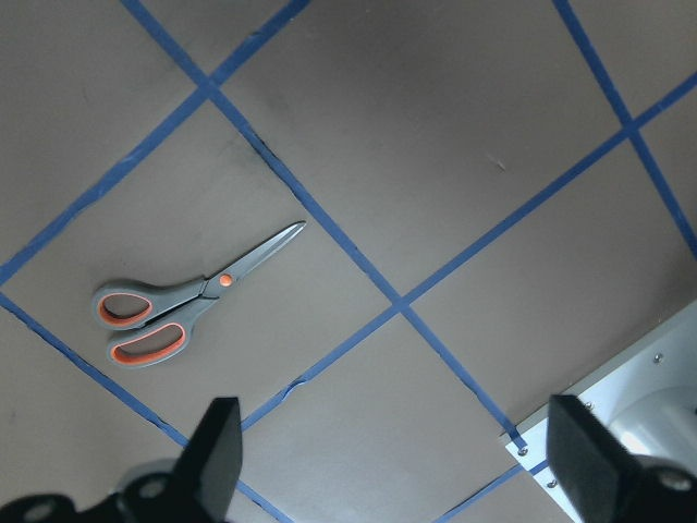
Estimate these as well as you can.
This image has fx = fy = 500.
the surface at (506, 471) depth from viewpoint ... 511 millimeters
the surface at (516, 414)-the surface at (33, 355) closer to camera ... the surface at (33, 355)
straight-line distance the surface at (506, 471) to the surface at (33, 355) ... 450 millimeters
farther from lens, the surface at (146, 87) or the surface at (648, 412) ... the surface at (648, 412)
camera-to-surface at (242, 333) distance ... 430 millimeters
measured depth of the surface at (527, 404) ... 486 millimeters
